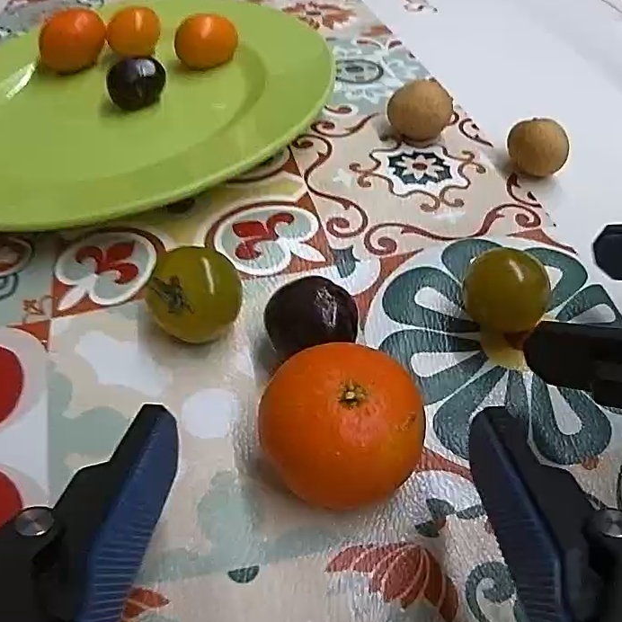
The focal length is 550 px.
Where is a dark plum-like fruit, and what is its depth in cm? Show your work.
Position in the image: (311, 313)
Edges: (265, 325), (354, 303)
Size in the image = √((354 − 265)² + (325 − 303)²) = 92 px
Real size ≈ 2.5 cm
Distance from the camera = focal length × real size ÷ size in the image = 550 × 2.5 ÷ 92 = 14.9 cm
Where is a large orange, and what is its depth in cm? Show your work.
Position in the image: (341, 410)
Edges: (342, 342), (342, 509)
Size in the image = 509 − 342 = 167 px
Real size ≈ 3.9 cm
Distance from the camera = focal length × real size ÷ size in the image = 550 × 3.9 ÷ 167 = 12.8 cm
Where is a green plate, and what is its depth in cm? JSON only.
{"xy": [16, 146], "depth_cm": 22.9}
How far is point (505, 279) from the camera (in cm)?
15.6
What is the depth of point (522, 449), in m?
0.096
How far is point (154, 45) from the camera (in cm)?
28.5
